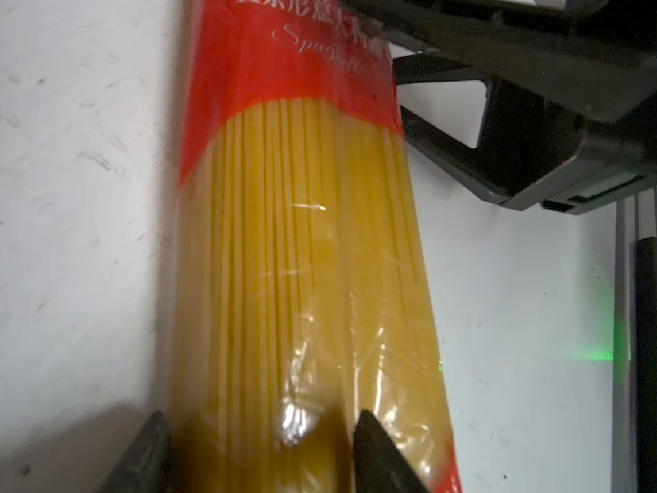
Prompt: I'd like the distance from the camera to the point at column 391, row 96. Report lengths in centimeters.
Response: 14.5 cm

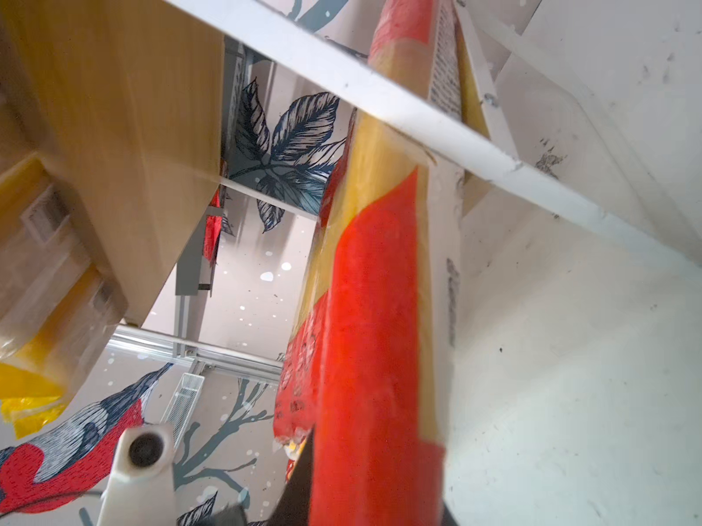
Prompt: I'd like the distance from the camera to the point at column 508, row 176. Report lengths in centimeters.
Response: 10.8 cm

